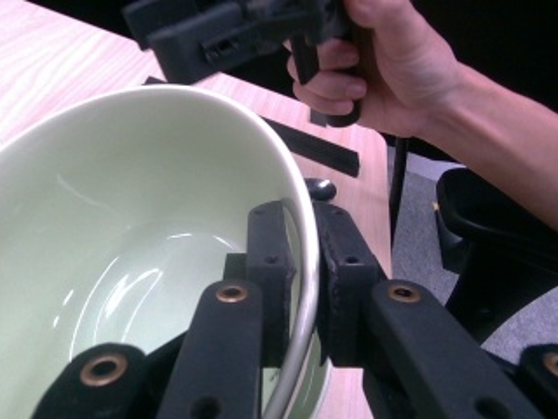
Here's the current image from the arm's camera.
Tell me the distance between the camera and the point at (365, 67).
A. 54.8 cm
B. 5.5 cm
C. 11.8 cm
D. 25.4 cm
D
Quick one: depth of the point at (433, 53)?
A. 22.5 cm
B. 84.5 cm
C. 43.6 cm
A
Can you estimate how far the point at (506, 210) is from the point at (365, 67)?
A. 19.2 cm
B. 7.6 cm
C. 12.1 cm
D. 4.8 cm
A
